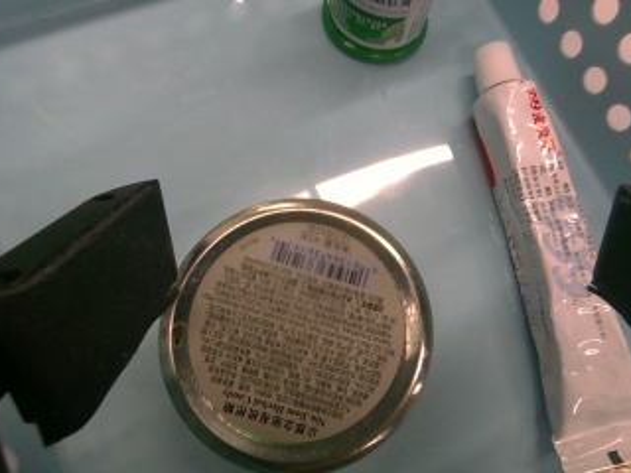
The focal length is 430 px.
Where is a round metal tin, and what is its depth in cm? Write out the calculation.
Location: (296, 330)
Edges: (160, 335), (430, 335)
Size in pixels = 430 − 160 = 270 px
Physical size ≈ 6.6 cm
Depth = focal length × physical size / size in pixels = 430 × 6.6 / 270 = 10.5 cm
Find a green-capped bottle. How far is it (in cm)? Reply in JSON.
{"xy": [377, 24], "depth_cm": 13.9}
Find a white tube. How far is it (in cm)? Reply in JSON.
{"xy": [559, 286], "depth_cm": 12.5}
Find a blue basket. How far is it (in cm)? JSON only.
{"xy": [56, 109], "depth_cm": 13.9}
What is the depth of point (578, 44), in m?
0.140
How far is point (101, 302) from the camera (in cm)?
6.6
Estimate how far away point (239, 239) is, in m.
0.110
